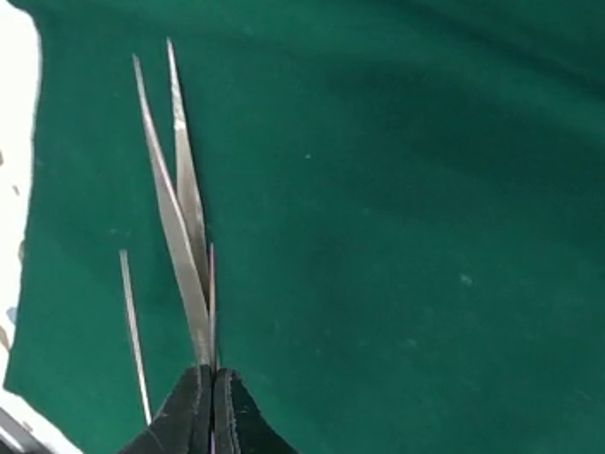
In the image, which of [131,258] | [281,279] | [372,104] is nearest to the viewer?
[372,104]

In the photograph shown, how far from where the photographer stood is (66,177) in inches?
9.83

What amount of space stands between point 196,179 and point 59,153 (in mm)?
66

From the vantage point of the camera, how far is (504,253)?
0.563 feet

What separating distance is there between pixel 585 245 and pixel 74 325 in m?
0.213

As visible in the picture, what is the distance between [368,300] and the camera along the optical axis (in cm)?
19.9

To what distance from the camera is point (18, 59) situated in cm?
23.8

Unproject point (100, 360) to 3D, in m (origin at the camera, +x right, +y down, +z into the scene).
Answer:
(-0.090, 0.059, 0.290)

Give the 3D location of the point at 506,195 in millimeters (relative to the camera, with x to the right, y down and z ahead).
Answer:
(47, -7, 166)

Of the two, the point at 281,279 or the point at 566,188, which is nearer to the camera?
the point at 566,188

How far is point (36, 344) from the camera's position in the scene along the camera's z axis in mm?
314

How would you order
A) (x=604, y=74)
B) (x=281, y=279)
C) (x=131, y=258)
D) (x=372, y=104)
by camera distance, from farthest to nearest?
(x=131, y=258)
(x=281, y=279)
(x=372, y=104)
(x=604, y=74)

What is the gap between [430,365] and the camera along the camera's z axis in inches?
7.76

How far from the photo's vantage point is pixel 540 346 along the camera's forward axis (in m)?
0.177

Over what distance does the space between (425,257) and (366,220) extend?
0.018m

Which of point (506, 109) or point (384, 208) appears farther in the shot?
point (384, 208)

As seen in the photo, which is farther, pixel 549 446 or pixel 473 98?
pixel 549 446

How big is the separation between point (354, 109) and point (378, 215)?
0.096 ft

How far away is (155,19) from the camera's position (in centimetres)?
19.6

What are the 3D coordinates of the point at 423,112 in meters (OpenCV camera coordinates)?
(0.028, -0.027, 0.168)

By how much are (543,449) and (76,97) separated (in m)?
0.182

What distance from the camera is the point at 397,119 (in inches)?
6.77

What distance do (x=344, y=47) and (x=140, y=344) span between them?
0.154 m
